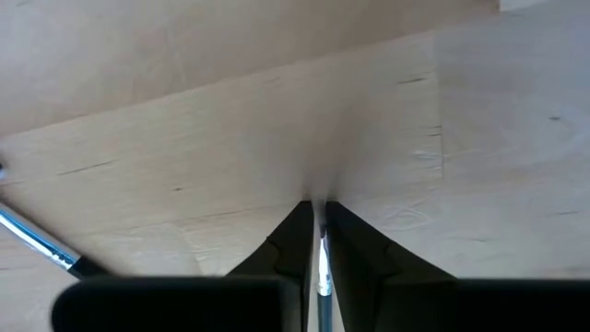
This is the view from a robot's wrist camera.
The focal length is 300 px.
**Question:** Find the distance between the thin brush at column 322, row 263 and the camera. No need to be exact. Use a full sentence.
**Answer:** In this image, the depth of the thin brush at column 322, row 263 is roughly 11 cm.

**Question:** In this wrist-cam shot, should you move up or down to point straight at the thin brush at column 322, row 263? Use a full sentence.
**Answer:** For the jaws to point directly at the thin brush at column 322, row 263, the camera frame direction is down.

